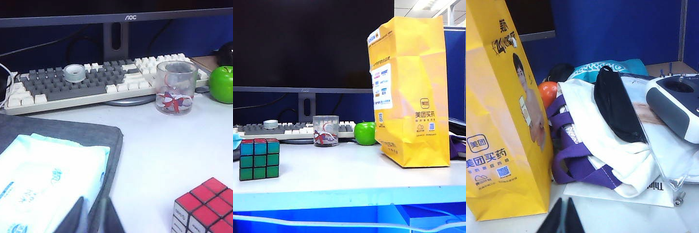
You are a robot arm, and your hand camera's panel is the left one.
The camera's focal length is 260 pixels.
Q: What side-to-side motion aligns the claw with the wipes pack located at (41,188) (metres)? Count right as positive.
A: -0.066
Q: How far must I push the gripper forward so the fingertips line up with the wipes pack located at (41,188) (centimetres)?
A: 10.7
